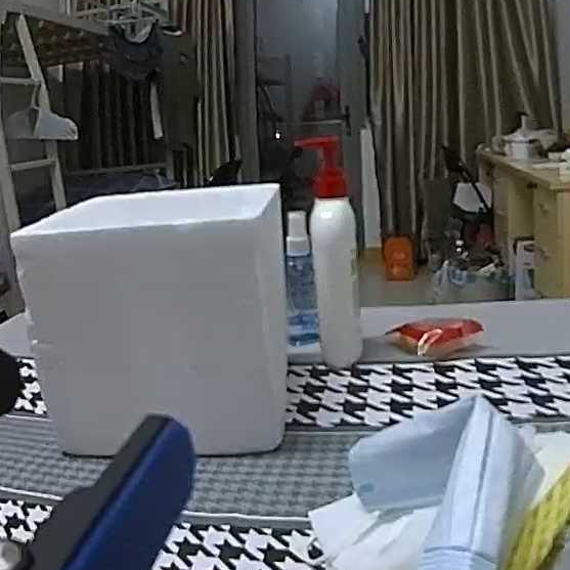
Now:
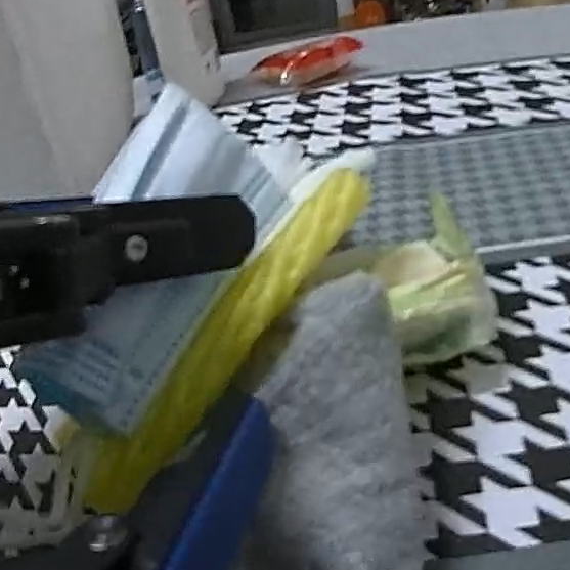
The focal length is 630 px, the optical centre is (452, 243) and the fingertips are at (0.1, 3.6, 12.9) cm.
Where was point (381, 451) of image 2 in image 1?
out of view
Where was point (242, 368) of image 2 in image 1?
[538, 569]
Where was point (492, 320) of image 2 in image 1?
out of view
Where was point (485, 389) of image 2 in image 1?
out of view
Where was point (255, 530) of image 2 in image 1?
out of view
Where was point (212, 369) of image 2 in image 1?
out of view
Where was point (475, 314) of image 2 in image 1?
out of view
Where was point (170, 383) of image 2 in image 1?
out of view
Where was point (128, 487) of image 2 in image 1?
out of view
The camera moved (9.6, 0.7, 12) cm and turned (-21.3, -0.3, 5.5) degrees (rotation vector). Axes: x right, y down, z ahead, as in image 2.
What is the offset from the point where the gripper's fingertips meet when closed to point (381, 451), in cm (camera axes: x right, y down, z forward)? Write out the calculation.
Same point in image 1: out of view, so can't triangulate
Depth ≈ 12.3 cm
Right of the camera = (x − centre x) × depth ÷ focal length = (381 − 452) × 12.3 ÷ 630 = -1.4 cm
Down from the camera = (y − centre y) × depth ÷ focal length = (451 − 243) × 12.3 ÷ 630 = 4.1 cm
Offset = (right, down, depth) − fingertips = (-1.4, 4.1, 12.3) − (0.1, 3.6, 12.9) = (-1.5, 0.5, -0.6) cm
Between the fingers? yes
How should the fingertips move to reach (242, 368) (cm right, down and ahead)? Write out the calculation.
Same point in image 1: (538, 569)
Lens distortion: too large to triangulate
Depth ≈ 14.4 cm
Right of the camera ≈ -5.1 cm
Down from the camera ≈ 3.0 cm
Offset = (right, down, depth) − fingertips = (-5.1, 3.0, 14.4) − (0.1, 3.6, 12.9) = (-5.2, -0.6, 1.5) cm
Between the fingers? no
